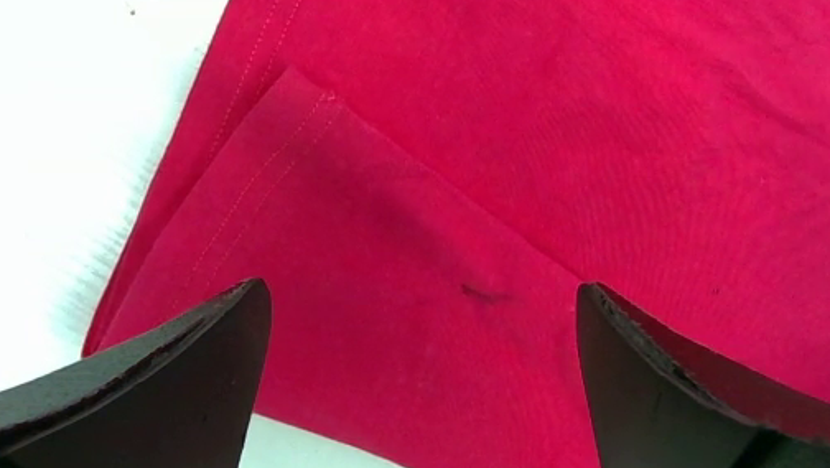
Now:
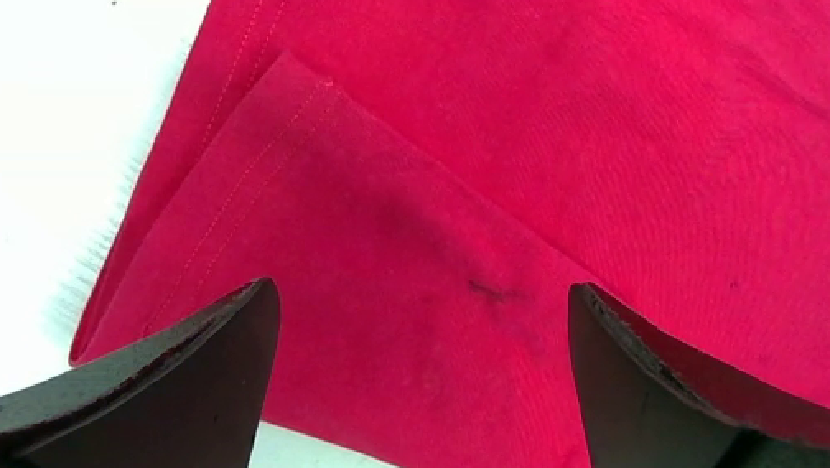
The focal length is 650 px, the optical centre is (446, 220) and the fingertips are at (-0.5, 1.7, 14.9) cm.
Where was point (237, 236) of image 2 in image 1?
[243, 241]
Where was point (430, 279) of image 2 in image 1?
[425, 283]
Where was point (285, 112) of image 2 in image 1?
[289, 125]
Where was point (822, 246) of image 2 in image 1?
[801, 255]
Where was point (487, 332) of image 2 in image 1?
[478, 334]
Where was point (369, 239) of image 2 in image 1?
[367, 244]
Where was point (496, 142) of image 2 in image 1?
[489, 153]
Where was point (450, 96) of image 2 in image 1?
[446, 109]
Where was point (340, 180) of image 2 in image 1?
[340, 188]
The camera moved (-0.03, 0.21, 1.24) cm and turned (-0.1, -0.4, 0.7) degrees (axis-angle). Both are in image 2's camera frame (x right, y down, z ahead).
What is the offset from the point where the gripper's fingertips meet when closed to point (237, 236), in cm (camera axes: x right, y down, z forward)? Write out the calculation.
Same point in image 1: (243, 241)
Lens distortion: small
Without the rotation = (243, 241) rotated by (0.1, 0.4, -0.7) degrees = (248, 242)
Parallax in x = 248 - 237 = 11 px
Pixels from centre = 248 - 446 = -198 px
Depth = (focal length * move right - pixels from centre * move ahead) / parallax = (650 * (-0.03) - (-198) * 1.24) / 11 = (-19.5 - (-245.52)) / 11 = 226.02 / 11 = 20.5 cm
Right of the camera = (x - centre x) * depth / focal length = (237 - 446) * 20.5 / 650 = -6.6 cm
Down from the camera = (y - centre y) * depth / focal length = (236 - 220) * 20.5 / 650 = 0.5 cm
Offset = (right, down, depth) - fingertips = (-6.6, 0.5, 20.5) - (-0.5, 1.7, 14.9) = (-6.1, -1.2, 5.6) cm
If I closed now, would that point be between the fingertips? no
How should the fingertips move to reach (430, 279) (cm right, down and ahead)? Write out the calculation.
Same point in image 1: (425, 283)
Lens distortion: small
Without the rotation = (425, 283) rotated by (0.1, 0.4, -0.7) degrees = (430, 282)
Parallax in y = 282 - 279 = 3 px, too small to triangulate
Estimated depth ~ 24.0 cm
Right of the camera = (x - centre x) * depth / focal length = (430 - 446) * 24.0 / 650 = -0.6 cm
Down from the camera = (y - centre y) * depth / focal length = (279 - 220) * 24.0 / 650 = 2.2 cm
Offset = (right, down, depth) - fingertips = (-0.6, 2.2, 24.0) - (-0.5, 1.7, 14.9) = (-0.1, 0.5, 9.1) cm
If I closed now, would that point be between the fingertips? no
